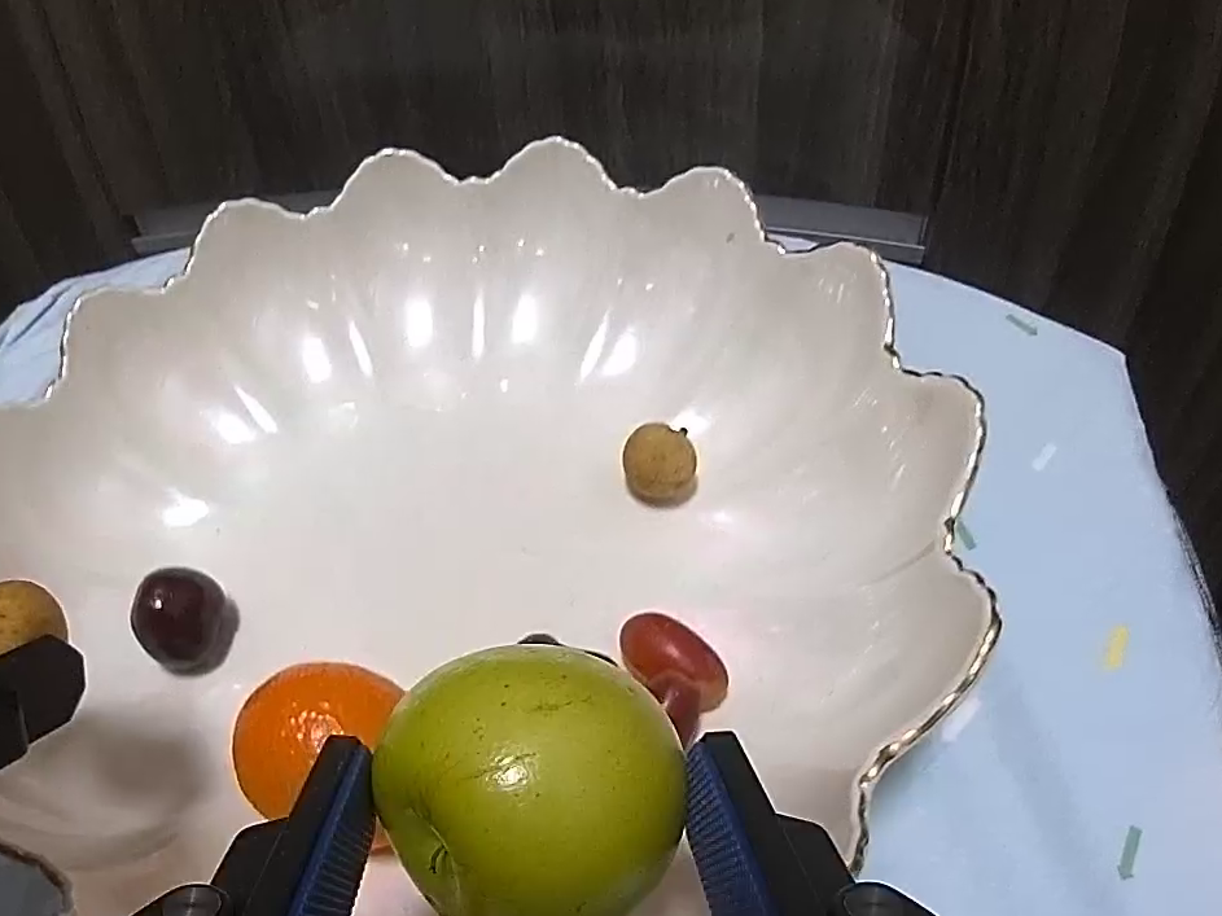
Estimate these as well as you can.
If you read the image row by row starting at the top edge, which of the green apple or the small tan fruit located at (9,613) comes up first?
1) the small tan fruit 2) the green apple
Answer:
1
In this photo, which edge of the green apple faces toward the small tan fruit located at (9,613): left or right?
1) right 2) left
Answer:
2
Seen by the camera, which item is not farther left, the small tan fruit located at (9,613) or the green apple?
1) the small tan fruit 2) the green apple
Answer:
2
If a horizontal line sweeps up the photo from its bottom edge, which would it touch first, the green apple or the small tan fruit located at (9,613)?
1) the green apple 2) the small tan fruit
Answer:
1
